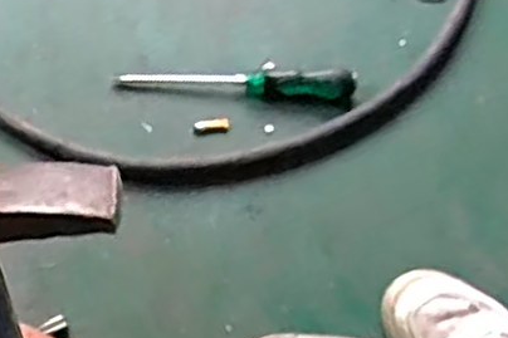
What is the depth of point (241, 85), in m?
0.938
